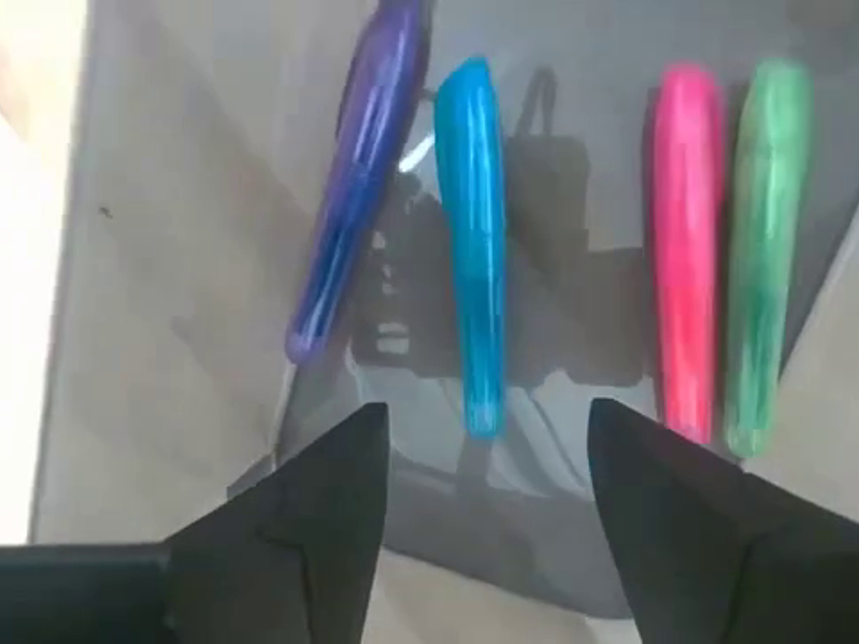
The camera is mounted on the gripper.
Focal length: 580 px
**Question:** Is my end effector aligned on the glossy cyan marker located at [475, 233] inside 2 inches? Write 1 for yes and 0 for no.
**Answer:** 1

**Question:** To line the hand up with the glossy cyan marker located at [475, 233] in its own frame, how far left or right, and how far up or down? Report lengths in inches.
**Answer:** The sideways and vertical offset from the gripper's axis to the glossy cyan marker located at [475, 233] is 0.1 inches to the left and 1.2 inches up.

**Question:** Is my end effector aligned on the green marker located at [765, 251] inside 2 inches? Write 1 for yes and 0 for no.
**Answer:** 0

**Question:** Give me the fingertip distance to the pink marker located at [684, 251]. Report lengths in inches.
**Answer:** The fingertips are 2.5 inches from the pink marker located at [684, 251].

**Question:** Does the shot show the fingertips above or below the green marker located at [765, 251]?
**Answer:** The fingertips appear below the green marker located at [765, 251] in the shot.

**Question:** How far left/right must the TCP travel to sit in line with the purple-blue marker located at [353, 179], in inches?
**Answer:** 1.2 inches to the left.

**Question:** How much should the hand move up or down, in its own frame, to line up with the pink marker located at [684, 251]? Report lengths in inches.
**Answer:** The gripper's vertical error to the pink marker located at [684, 251], expressed in its own frame, is 1.0 inches up.

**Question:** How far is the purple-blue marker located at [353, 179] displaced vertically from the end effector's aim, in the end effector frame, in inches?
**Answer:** About 1.5 inches up.

